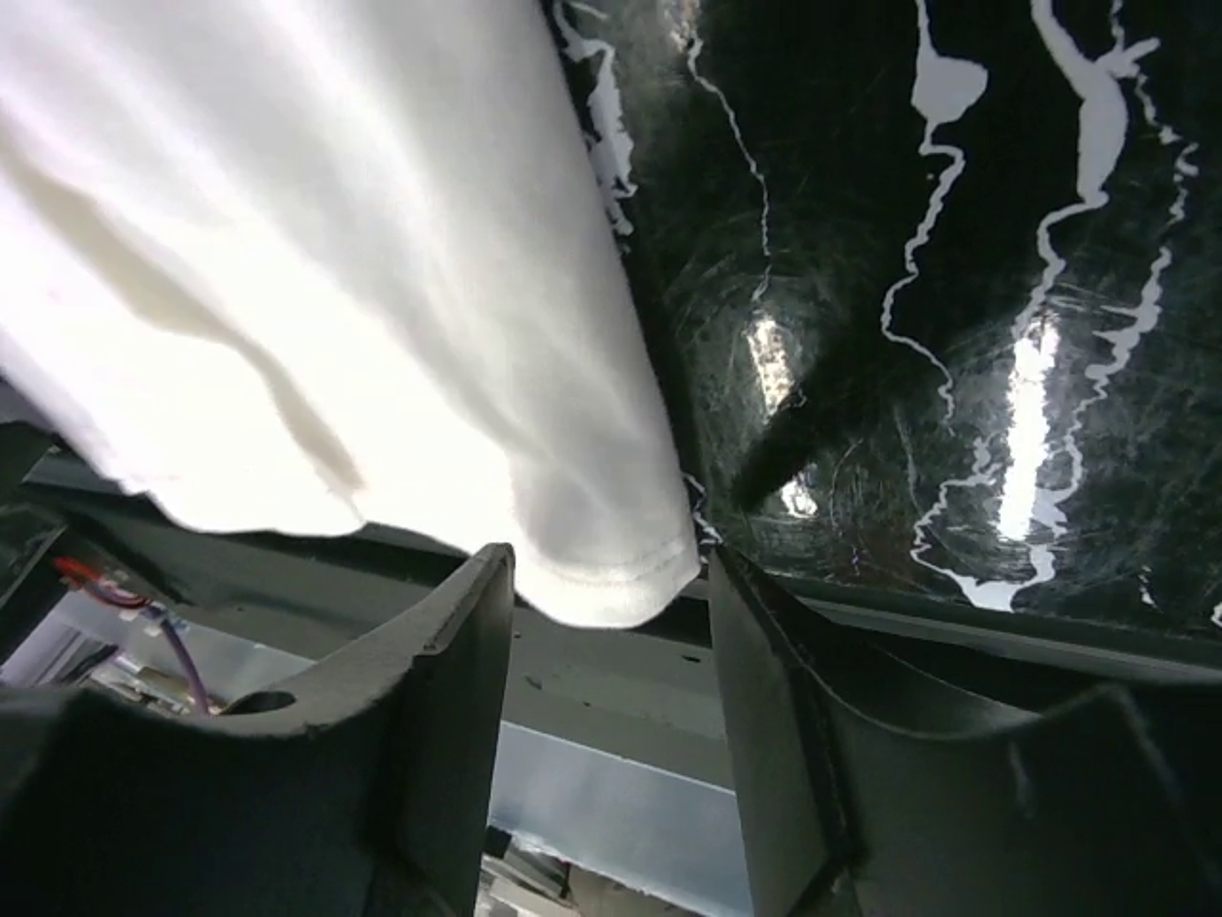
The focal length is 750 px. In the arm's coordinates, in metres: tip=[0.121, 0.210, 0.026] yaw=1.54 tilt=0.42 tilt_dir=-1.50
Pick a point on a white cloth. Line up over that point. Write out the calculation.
White cloth: pixel (316, 291)
Going straight down, the gripper lands at: (609, 564)
Gap right in the image ≈ -0.054 m
Gap up in the image ≈ 0.050 m
Image right, in the arm's axes = (cos(yaw), sin(yaw)) = (cos(1.54), sin(1.54)) = (0.031, 1.000)
Image up, in the arm's axes = (-sin(yaw), cos(yaw)) = (-1.000, 0.031)
Move = gap right × image right + gap up × image up = -0.054 × (0.031, 1.000) + 0.050 × (-1.000, 0.031) = (-0.052, -0.052) m
Target = tip + move = (0.121, 0.210) + (-0.052, -0.052) = (0.069, 0.158) m
Length of the move = √((-0.052)² + (-0.052)²) = 0.074 m
Lined up before moving (within 0.02 m)? 0.074 ≥ 0.02, so no
